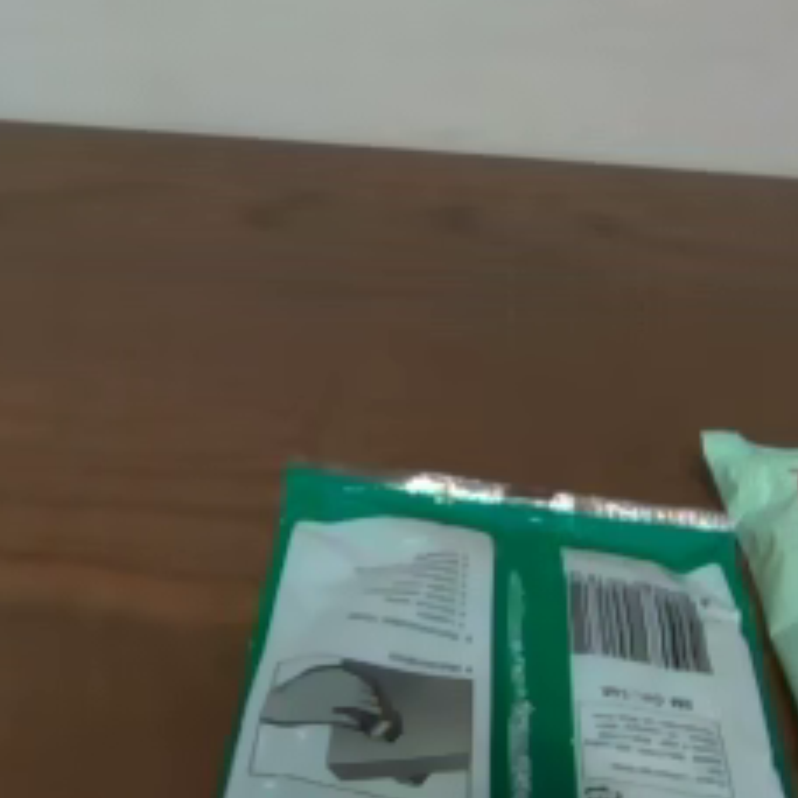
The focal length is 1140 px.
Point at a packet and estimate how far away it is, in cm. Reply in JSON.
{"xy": [505, 754], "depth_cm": 27.0}
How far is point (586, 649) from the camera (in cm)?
29.9
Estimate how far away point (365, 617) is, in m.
0.307
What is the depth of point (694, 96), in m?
0.601
